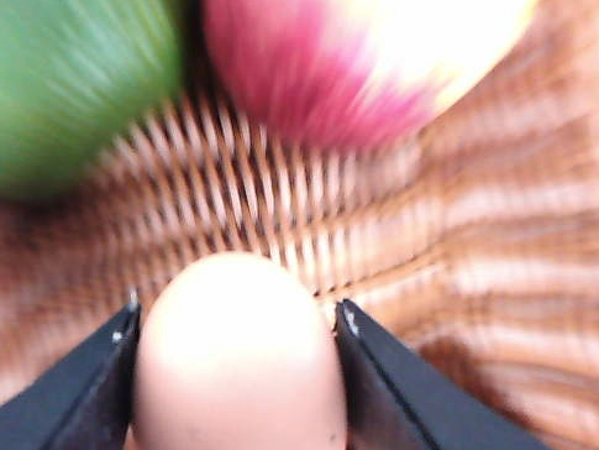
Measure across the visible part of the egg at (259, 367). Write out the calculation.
Actual size ≈ 4.0 cm
Endpoints: (136, 367), (340, 367)
Apparent size = 340 - 136 = 204 px
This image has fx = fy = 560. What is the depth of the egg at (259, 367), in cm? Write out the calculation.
Depth = focal length * actual size / apparent size = 560 * 4.0 / 204 = 11.0 cm
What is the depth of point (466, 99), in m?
0.165
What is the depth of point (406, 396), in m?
0.085
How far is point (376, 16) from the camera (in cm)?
11.1
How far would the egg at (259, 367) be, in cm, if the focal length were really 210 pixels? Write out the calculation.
Depth = focal length * actual size / apparent size = 210 * 4.0 / 204 = 4.1 cm
